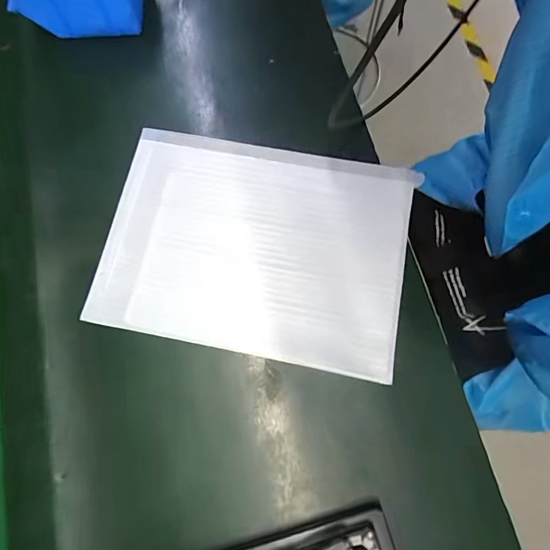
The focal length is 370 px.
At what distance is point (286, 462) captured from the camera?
0.32 meters

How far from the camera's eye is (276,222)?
1.176ft

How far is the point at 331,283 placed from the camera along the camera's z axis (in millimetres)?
346

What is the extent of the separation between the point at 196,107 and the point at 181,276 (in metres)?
0.18

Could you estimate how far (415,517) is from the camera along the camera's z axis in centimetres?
35.7

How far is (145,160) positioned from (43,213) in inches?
4.82

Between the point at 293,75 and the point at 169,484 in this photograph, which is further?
the point at 293,75

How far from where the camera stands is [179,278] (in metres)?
0.35

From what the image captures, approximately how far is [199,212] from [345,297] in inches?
6.40

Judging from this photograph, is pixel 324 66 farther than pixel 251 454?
Yes

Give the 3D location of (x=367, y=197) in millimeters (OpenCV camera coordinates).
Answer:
(90, -77, 362)

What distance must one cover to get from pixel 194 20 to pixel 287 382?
412 mm

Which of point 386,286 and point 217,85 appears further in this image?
point 217,85

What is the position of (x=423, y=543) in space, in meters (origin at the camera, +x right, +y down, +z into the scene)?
(0.131, 0.235, 0.348)

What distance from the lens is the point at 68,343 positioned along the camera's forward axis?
330 mm

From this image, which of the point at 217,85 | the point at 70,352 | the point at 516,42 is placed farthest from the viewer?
the point at 217,85

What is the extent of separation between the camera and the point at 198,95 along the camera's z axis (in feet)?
1.26

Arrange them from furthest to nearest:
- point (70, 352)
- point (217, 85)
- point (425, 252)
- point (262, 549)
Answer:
1. point (425, 252)
2. point (217, 85)
3. point (70, 352)
4. point (262, 549)

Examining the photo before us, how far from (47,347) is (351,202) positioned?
31.0 cm

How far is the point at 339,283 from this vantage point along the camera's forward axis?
0.35m

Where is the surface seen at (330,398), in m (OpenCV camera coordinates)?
(0.048, 0.106, 0.330)

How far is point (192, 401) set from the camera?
326 millimetres

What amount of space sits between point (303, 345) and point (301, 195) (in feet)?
0.47
